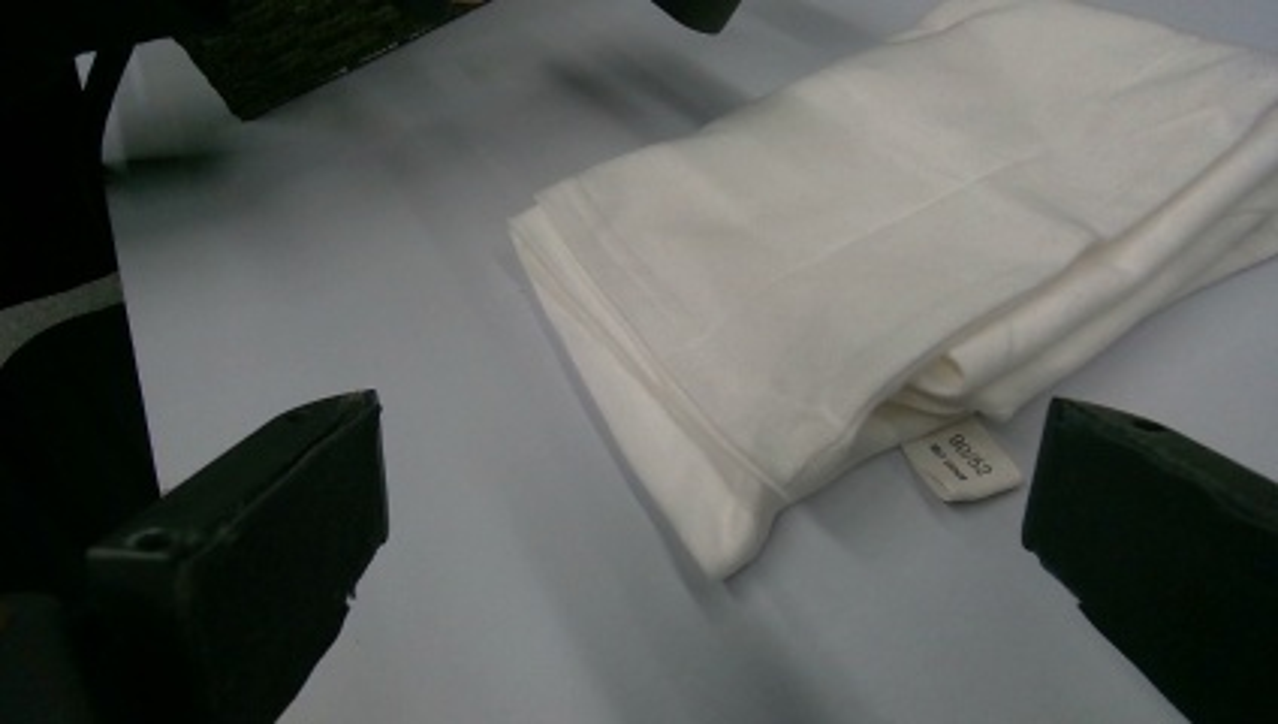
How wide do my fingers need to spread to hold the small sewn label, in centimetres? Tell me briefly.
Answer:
2.1 centimeters, roughly.
